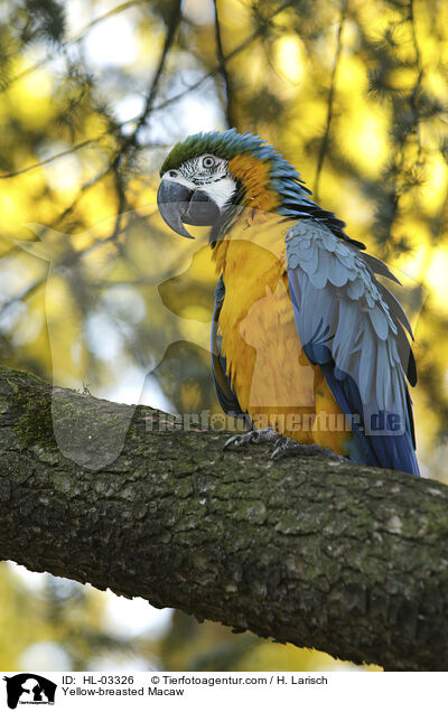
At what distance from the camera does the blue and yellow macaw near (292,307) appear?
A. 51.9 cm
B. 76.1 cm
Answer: B
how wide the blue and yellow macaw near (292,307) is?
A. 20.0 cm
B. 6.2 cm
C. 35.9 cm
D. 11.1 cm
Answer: A
